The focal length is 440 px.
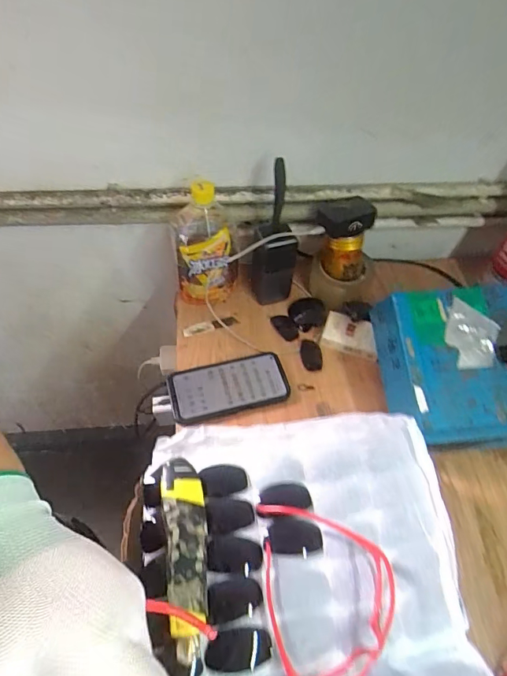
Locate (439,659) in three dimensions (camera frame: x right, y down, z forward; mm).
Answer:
(160, 276, 381)

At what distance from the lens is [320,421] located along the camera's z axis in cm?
46.7

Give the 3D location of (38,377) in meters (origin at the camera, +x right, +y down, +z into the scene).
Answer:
(-0.514, 0.095, 1.060)

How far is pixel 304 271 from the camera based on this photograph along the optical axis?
2.660ft

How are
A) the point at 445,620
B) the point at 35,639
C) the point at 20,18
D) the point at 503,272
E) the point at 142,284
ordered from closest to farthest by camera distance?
the point at 35,639 < the point at 445,620 < the point at 20,18 < the point at 503,272 < the point at 142,284

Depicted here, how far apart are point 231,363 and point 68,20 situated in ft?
1.494

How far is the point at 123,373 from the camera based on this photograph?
107.6 cm

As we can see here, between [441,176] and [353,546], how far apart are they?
60.8 cm

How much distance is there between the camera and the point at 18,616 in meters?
0.169

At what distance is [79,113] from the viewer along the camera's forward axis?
0.581 metres

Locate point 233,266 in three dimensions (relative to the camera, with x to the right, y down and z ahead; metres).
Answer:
(-0.030, -0.107, 0.666)

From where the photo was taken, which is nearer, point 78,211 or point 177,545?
point 177,545

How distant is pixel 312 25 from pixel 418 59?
149 mm

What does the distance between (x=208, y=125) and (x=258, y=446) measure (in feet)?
1.521

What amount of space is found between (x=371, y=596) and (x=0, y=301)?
77.8 centimetres

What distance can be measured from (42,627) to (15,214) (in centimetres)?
62.5

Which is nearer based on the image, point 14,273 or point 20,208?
point 20,208

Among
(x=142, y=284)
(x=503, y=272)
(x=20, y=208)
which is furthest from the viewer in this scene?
(x=142, y=284)

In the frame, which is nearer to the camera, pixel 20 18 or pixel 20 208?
pixel 20 18

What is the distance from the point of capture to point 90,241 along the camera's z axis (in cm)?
71.4

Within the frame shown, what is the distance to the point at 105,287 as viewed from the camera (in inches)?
32.60

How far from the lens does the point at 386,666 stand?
1.224 feet

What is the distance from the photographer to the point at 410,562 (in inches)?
16.15
